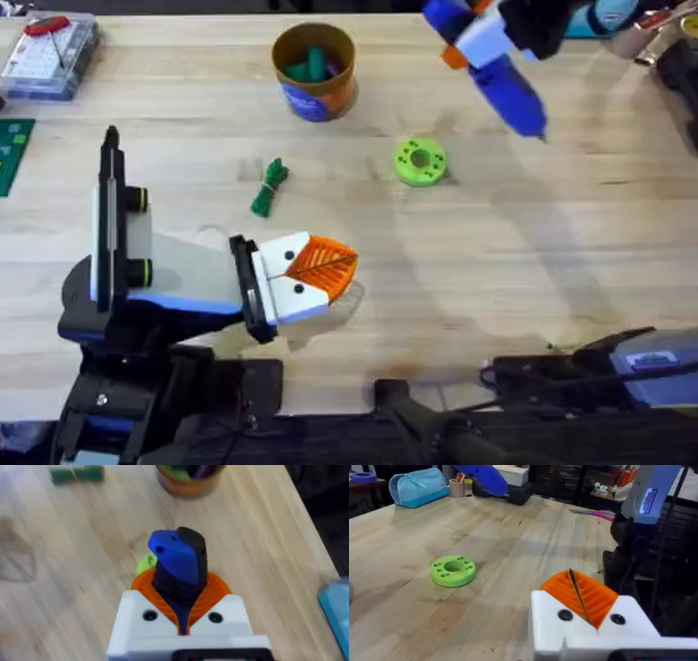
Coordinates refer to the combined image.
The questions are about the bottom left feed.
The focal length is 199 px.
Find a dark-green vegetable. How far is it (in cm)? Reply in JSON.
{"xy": [76, 473], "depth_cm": 40.9}
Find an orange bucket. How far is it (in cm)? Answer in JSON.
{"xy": [188, 483], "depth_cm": 39.7}
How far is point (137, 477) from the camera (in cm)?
44.2
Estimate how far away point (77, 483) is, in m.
0.422
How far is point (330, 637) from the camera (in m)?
0.522
